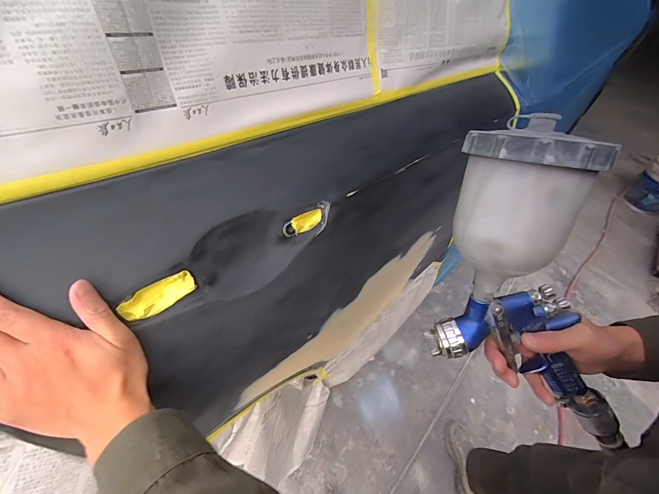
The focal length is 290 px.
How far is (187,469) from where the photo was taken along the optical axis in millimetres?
227

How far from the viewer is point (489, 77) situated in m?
0.688

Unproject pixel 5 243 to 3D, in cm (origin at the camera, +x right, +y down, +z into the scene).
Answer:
(-25.6, -0.3, 23.2)

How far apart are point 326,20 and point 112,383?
17.93 inches

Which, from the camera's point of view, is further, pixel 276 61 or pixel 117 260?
pixel 276 61

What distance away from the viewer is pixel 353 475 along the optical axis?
1088 millimetres

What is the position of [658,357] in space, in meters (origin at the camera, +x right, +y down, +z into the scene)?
(0.358, 0.120, 0.321)

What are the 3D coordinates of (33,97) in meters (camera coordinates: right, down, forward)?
(-0.225, -0.113, 0.224)

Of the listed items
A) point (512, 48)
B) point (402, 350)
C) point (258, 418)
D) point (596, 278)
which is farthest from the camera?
point (596, 278)

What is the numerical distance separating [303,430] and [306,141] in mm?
969

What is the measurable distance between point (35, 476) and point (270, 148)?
0.387 m

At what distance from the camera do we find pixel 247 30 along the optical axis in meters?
0.311

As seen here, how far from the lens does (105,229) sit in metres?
0.266

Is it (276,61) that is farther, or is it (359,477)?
(359,477)

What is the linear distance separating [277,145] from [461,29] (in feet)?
1.450

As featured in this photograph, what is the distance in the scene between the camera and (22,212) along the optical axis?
235 mm

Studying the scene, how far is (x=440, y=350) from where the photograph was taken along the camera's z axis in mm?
309

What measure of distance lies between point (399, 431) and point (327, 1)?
136.5 centimetres

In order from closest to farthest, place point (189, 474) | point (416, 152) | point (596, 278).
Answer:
1. point (189, 474)
2. point (416, 152)
3. point (596, 278)

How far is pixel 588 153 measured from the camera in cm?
19.8

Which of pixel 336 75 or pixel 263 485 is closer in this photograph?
pixel 263 485

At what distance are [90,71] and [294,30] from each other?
0.220 m

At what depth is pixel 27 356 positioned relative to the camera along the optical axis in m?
0.224
